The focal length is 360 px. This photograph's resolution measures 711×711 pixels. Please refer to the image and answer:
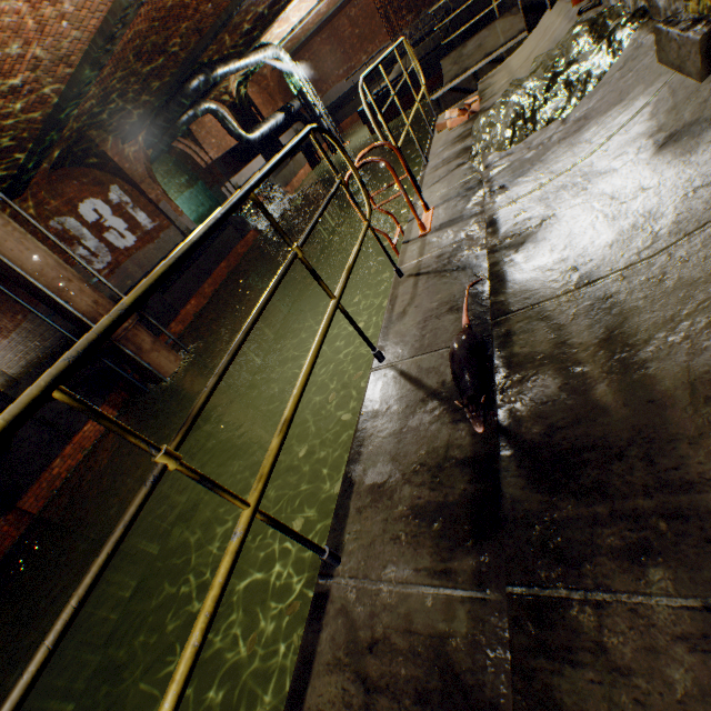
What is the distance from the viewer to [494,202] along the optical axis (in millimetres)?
2791

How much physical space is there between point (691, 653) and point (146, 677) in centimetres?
1101

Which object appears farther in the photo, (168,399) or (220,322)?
(220,322)

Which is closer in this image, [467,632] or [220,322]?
[467,632]

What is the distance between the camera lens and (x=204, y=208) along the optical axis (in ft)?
66.4

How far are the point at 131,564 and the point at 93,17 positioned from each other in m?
11.9

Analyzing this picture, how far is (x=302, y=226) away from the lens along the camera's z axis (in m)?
19.5

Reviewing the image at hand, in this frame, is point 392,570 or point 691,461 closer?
point 691,461

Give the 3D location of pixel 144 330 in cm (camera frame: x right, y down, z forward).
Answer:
(-539, -64, 911)

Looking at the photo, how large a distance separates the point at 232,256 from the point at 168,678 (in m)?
13.2

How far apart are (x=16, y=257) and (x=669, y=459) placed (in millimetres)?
10389

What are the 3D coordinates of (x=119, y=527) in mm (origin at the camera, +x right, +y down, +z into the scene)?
(-640, 465, 964)

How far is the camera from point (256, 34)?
46.0 ft

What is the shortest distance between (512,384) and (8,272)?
10046 mm

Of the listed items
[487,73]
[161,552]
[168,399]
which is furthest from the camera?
[168,399]

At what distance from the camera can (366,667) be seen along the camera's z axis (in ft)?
4.12

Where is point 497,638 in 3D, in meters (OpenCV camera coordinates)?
(0.44, 0.88, 1.11)

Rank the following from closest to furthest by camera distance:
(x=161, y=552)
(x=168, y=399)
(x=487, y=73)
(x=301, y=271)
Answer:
(x=487, y=73)
(x=161, y=552)
(x=168, y=399)
(x=301, y=271)

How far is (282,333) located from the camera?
15734 mm

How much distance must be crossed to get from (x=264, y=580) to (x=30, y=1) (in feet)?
37.4

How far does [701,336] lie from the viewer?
3.87 ft

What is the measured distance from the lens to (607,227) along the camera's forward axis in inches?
71.1

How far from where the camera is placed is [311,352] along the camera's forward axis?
6.00 ft
